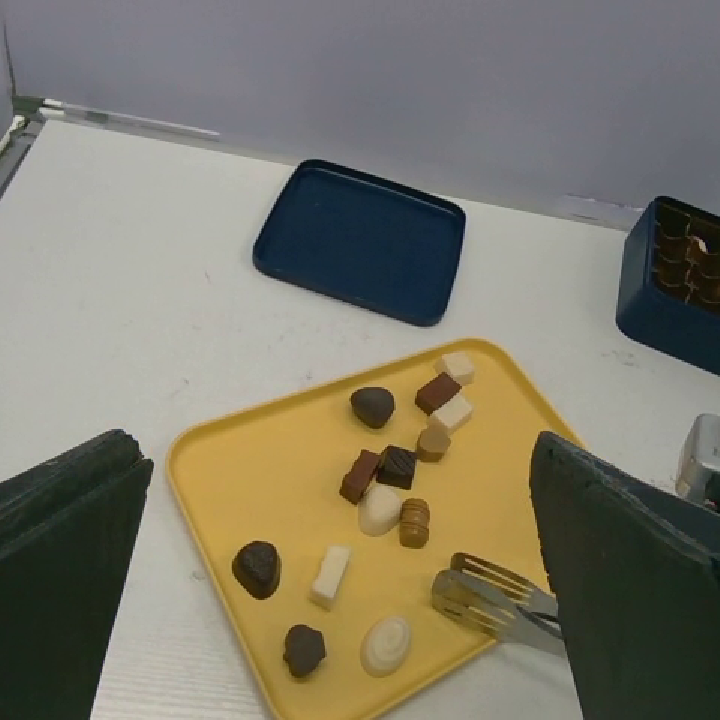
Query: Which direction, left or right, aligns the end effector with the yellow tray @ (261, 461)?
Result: left
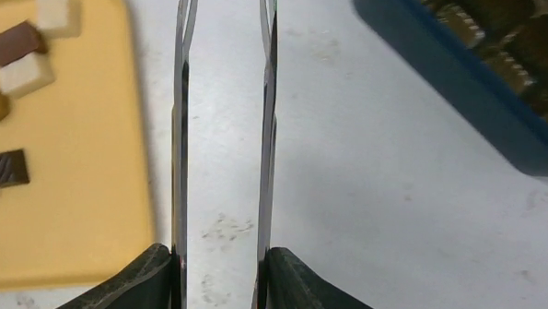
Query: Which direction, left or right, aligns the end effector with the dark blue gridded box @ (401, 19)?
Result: right
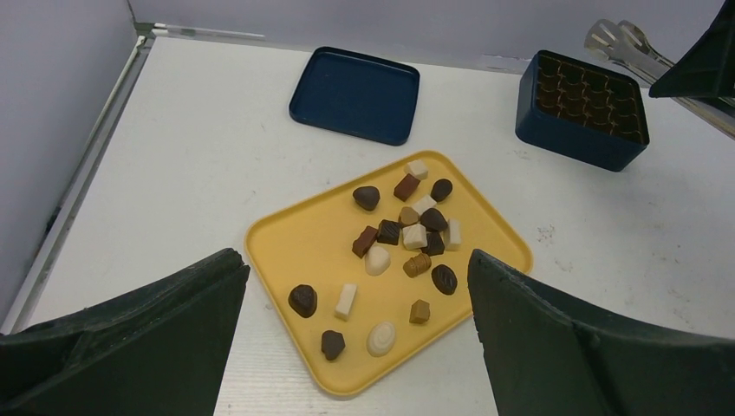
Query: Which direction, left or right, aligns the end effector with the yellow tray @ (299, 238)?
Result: left
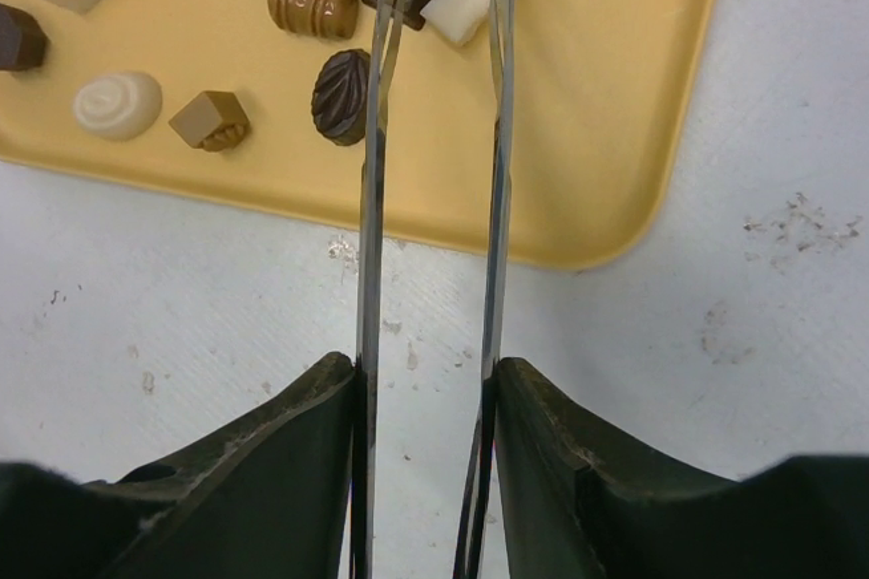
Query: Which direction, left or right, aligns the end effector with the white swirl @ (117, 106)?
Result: left
